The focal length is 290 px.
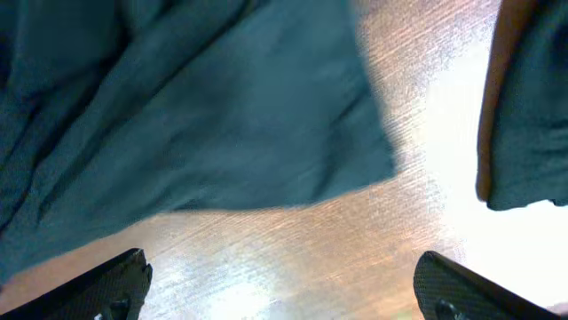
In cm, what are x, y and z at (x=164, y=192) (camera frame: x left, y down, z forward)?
(10.1, 2.9, 24.9)

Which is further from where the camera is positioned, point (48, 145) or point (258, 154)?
point (48, 145)

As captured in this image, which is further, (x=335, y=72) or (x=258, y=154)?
(x=258, y=154)

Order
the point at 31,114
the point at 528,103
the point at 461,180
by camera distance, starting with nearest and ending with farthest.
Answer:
the point at 528,103
the point at 461,180
the point at 31,114

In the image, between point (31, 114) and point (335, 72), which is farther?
point (31, 114)

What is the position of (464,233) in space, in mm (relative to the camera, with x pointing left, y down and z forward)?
(-151, 61, 235)

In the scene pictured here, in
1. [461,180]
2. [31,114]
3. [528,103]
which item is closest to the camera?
[528,103]

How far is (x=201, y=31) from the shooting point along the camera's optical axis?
0.640ft

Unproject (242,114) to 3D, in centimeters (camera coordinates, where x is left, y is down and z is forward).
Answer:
(2.9, -3.3, 21.3)

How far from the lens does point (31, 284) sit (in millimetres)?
335

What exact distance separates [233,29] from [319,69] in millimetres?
63

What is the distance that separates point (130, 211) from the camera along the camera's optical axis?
0.862 feet

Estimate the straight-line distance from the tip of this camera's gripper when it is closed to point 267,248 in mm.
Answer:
180

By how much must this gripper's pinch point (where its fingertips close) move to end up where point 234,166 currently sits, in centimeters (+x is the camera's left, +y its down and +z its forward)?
(3.7, -2.9, 13.5)

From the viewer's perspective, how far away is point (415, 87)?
0.196m

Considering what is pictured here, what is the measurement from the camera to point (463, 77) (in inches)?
7.47

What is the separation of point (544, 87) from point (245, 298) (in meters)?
0.301

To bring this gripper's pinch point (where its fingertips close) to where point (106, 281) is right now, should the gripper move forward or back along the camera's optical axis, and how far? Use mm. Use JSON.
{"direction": "back", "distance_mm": 22}

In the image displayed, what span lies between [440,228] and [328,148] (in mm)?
116

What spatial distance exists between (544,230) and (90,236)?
1.324 ft

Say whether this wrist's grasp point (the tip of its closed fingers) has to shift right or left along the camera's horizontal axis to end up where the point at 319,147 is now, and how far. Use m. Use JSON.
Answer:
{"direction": "right", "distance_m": 0.029}

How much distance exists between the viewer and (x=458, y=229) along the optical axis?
23.4cm

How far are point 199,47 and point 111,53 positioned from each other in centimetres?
7.0

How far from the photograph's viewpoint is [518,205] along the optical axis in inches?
8.31

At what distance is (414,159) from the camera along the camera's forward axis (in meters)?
0.216

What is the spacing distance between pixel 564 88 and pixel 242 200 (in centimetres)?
23.6

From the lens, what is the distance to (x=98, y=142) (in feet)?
0.772
